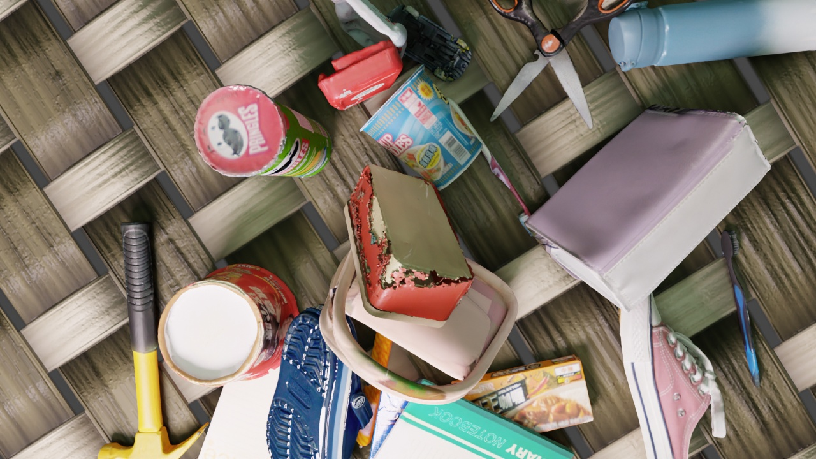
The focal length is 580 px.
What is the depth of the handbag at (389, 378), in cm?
57.5
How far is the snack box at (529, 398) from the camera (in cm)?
68.4
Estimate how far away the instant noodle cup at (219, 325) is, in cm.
64.1
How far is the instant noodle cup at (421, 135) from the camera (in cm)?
63.4
